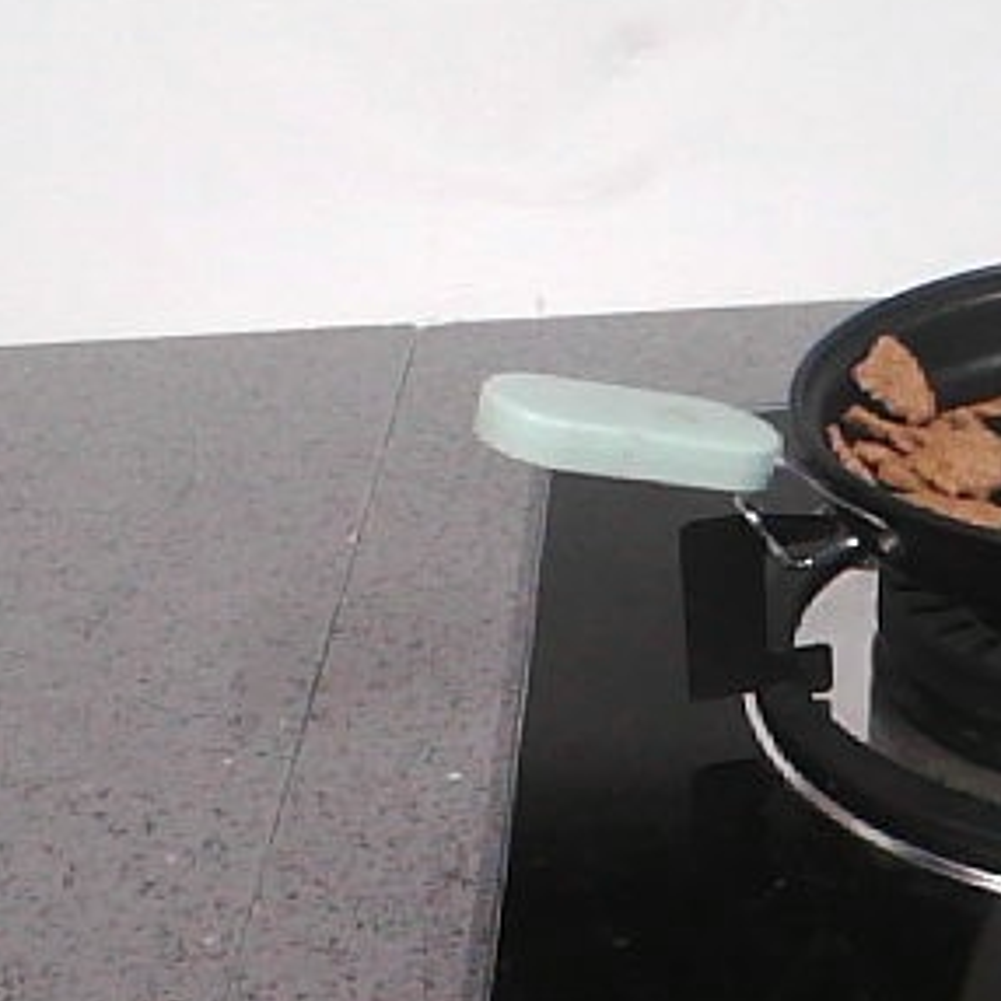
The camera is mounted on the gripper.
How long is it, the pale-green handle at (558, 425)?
6.3 cm
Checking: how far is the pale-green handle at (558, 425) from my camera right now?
33.3 cm
